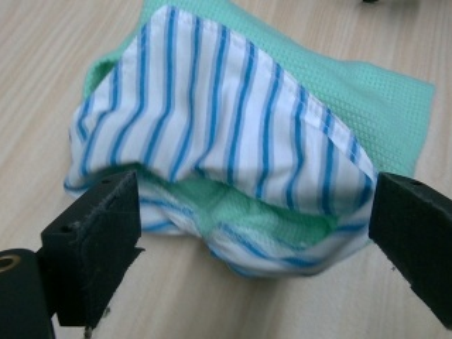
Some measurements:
The real width of the striped cloth is roughly 8.3 cm.
The camera sees the striped cloth at a depth of 13.4 cm.
